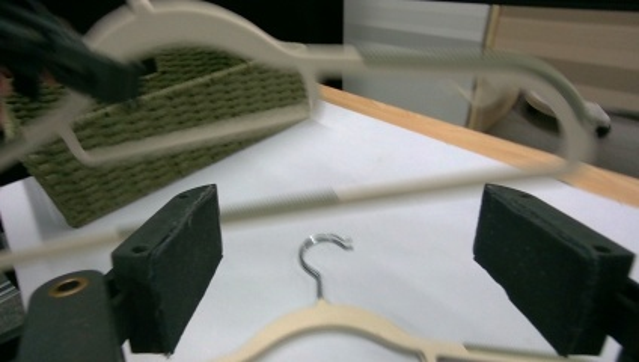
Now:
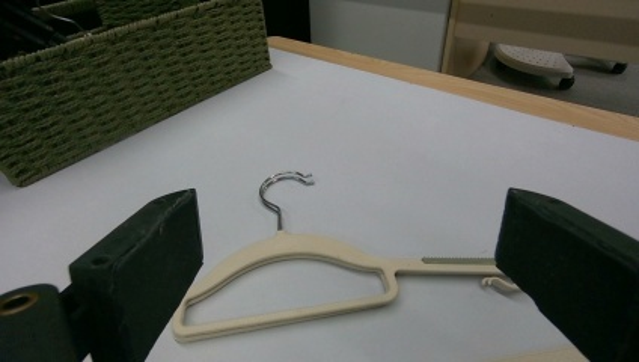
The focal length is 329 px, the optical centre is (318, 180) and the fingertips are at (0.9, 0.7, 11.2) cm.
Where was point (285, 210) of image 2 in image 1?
[324, 275]
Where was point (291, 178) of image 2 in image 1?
[330, 241]
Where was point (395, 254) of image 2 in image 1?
[436, 335]
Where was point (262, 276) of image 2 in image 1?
[302, 347]
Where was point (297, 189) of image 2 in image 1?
[336, 253]
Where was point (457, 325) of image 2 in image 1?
out of view
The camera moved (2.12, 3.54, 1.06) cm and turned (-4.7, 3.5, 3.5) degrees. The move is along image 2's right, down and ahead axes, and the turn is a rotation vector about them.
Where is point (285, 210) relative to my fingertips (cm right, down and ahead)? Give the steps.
In image 1: (324, 275)
Lens distortion: small
Without the rotation = (324, 275) rotated by (4.7, -3.5, -3.5) degrees = (309, 246)
Disparity in y = 246 − 210 = 36 px
Pixels from centre = 246 − 180 = 66 px
Depth = (focal length × move down − pixels from centre × move ahead) / disparity = (329 × 3.54 − 66 × 1.06) / 36 = (1164.66 − 69.96) / 36 = 1094.7 / 36 = 30.4 cm
Right of the camera = (x − centre x) × depth / focal length = (285 − 318) × 30.4 / 329 = -3.0 cm
Down from the camera = (y − centre y) × depth / focal length = (210 − 180) × 30.4 / 329 = 2.8 cm
Offset = (right, down, depth) − fingertips = (-3.0, 2.8, 30.4) − (0.9, 0.7, 11.2) = (-3.9, 2.1, 19.2) cm
Between the fingers? no
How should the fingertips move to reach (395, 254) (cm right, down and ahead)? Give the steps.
In image 1: (436, 335)
Lens distortion: small
Without the rotation = (436, 335) rotated by (4.7, -3.5, -3.5) degrees = (418, 294)
Disparity in y = 294 − 254 = 40 px
Pixels from centre = 294 − 180 = 114 px
Depth = (focal length × move down − pixels from centre × move ahead) / disparity = (329 × 3.54 − 114 × 1.06) / 40 = (1164.66 − 120.84) / 40 = 1043.82 / 40 = 26.1 cm
Right of the camera = (x − centre x) × depth / focal length = (395 − 318) × 26.1 / 329 = 6.1 cm
Down from the camera = (y − centre y) × depth / focal length = (254 − 180) × 26.1 / 329 = 5.9 cm
Offset = (right, down, depth) − fingertips = (6.1, 5.9, 26.1) − (0.9, 0.7, 11.2) = (5.2, 5.2, 14.9) cm
Between the fingers? no
